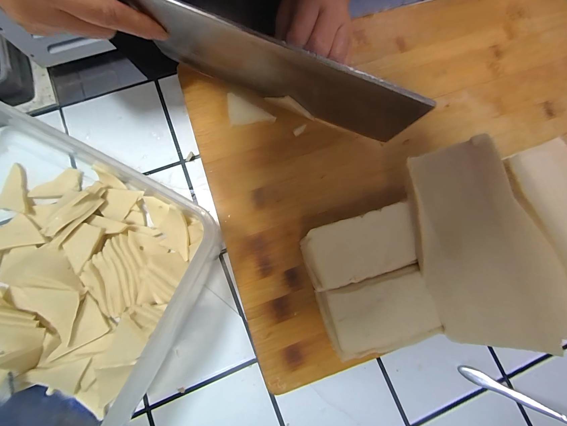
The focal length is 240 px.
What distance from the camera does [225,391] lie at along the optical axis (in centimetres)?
21.3

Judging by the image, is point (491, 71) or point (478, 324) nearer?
point (478, 324)

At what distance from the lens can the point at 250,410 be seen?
0.211 metres

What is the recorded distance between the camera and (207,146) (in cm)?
23.0

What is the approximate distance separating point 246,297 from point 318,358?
7.6 centimetres

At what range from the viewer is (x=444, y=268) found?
0.550 ft

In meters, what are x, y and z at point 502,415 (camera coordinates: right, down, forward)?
(0.207, 0.192, 0.231)

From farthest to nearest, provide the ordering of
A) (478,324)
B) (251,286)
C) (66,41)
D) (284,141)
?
(66,41), (284,141), (251,286), (478,324)

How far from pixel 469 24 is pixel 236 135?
0.917ft

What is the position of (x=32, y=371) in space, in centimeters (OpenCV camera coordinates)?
(-20.3, 12.8, 19.6)

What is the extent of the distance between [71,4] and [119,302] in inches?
8.41

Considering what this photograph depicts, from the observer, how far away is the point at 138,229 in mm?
226

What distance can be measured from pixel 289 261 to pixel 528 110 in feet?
0.919

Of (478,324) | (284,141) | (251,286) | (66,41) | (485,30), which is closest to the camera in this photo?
(478,324)

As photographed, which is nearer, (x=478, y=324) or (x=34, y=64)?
(x=478, y=324)

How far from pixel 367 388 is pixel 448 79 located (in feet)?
1.013

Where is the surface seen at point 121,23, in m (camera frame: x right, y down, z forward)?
(-0.111, -0.130, 0.167)

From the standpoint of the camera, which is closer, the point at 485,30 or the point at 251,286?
the point at 251,286

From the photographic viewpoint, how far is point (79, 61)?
104.4 centimetres

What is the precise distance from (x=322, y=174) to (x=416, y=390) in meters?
0.210

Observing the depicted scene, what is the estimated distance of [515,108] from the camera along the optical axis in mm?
242

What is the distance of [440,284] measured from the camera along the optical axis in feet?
0.550

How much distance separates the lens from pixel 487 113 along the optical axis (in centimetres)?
24.2
